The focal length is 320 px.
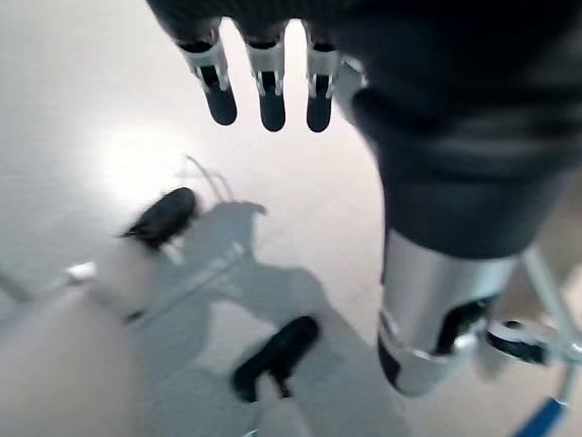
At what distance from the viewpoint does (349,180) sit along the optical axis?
698mm

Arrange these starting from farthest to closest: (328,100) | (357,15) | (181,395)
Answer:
(181,395) > (328,100) > (357,15)

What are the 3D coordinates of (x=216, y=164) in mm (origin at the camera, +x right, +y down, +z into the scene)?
(-148, -109, 649)

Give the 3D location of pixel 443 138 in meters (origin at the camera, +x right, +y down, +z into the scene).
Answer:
(0.036, -0.019, 0.074)

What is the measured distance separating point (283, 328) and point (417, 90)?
0.620m

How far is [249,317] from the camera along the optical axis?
637mm

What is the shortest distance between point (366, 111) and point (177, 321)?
2.043 feet

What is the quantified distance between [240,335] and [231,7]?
632 millimetres

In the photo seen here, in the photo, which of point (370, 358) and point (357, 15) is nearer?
point (357, 15)

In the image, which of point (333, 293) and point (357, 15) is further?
point (333, 293)

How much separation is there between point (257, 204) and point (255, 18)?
1.932 feet

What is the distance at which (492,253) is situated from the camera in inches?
3.93

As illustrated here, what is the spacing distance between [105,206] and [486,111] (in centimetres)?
66.8

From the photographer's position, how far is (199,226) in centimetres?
63.5

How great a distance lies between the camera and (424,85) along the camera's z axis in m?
0.068

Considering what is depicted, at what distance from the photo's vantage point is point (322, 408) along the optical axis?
2.123 ft

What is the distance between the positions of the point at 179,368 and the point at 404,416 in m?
0.497

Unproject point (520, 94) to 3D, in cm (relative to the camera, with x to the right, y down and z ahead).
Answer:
(4.5, -2.4, 6.1)

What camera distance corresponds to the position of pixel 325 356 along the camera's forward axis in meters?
0.657

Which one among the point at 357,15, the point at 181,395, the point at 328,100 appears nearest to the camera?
the point at 357,15

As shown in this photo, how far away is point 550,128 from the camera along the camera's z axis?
6.5 cm

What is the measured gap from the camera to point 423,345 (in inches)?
5.39

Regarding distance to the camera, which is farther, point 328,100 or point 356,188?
point 356,188
